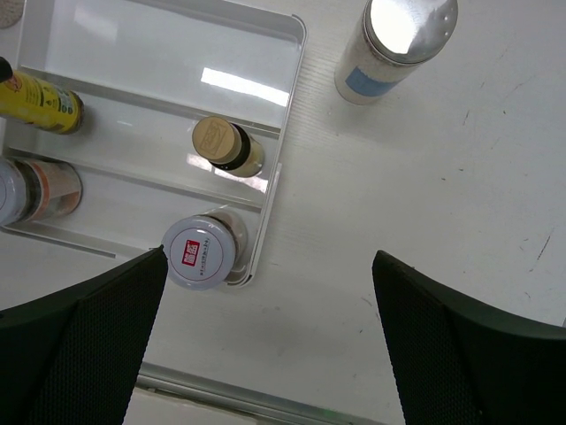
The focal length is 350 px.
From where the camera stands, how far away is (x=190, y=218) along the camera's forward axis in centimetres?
28.6

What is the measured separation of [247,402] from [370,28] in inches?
16.25

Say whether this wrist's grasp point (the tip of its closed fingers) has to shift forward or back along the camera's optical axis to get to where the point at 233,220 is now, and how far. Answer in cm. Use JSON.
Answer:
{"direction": "forward", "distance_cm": 19.4}

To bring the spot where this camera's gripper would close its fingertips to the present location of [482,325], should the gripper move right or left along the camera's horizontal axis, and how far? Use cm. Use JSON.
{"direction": "right", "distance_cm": 4.7}

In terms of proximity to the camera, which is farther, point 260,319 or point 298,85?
point 260,319

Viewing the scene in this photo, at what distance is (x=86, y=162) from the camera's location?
14.62 inches

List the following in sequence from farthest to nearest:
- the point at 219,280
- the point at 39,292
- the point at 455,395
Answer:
the point at 39,292, the point at 219,280, the point at 455,395

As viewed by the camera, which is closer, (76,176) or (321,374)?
(76,176)

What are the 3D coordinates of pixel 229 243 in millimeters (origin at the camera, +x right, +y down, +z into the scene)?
(-44, 21, 285)

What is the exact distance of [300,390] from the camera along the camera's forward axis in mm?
413

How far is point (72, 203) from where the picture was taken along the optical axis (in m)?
0.363

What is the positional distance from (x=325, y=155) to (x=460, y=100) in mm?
157

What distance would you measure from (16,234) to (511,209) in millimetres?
558

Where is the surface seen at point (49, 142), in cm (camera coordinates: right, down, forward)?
(-25.3, -8.2, 37.1)

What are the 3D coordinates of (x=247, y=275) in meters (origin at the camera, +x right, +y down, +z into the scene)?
(-0.036, 0.058, 0.347)

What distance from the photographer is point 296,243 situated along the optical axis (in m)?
0.391

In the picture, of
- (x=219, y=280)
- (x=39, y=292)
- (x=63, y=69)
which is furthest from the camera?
(x=39, y=292)

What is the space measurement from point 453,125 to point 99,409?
0.397 m

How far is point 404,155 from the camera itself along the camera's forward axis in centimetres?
37.9

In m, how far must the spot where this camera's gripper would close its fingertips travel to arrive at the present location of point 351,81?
0.225

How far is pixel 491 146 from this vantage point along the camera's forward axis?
1.238 feet

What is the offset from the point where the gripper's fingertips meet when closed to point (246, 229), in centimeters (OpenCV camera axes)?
(-3.4, -0.4, 22.8)

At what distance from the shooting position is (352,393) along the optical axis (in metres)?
0.414

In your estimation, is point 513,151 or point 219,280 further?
point 513,151

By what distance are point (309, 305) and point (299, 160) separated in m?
0.165

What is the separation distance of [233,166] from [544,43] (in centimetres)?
36.2

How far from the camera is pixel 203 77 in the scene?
36.4 cm
